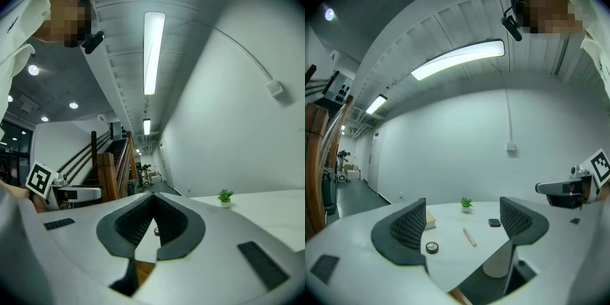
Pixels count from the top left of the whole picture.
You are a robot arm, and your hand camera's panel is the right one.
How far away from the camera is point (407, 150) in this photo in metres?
1.641

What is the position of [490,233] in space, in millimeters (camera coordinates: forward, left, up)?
(353, -165, -427)

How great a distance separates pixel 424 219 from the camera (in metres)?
0.077

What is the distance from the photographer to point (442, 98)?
1.518m

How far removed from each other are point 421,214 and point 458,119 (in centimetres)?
131.1

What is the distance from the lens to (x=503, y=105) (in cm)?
101.3

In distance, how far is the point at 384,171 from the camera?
1957 millimetres

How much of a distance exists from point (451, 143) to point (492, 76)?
133.4 centimetres

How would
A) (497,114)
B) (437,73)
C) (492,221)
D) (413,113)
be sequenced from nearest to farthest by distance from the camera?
(492,221)
(497,114)
(437,73)
(413,113)

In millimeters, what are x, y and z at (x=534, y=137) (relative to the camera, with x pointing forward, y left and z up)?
(802, -864, 175)

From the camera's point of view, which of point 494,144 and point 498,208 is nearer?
point 498,208

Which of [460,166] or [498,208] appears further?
[460,166]

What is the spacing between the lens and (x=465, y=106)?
1259mm

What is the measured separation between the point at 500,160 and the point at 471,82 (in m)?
1.390

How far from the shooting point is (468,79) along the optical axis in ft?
4.424

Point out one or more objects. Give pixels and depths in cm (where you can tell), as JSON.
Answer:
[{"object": "stick", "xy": [469, 236], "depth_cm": 33.1}, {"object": "dark compact", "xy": [495, 222], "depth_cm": 42.7}, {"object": "round compact", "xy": [431, 247]}]

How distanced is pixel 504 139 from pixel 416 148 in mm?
1394

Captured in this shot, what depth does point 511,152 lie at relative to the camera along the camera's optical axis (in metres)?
0.893
